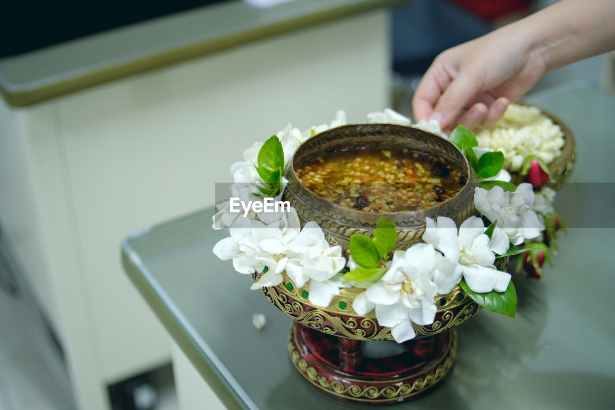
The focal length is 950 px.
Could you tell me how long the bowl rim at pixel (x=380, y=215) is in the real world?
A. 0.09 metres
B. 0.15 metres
B. 0.15 metres
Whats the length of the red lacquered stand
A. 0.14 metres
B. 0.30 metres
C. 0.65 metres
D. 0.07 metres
A. 0.14 metres
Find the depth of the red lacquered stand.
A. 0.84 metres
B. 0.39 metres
A. 0.84 metres
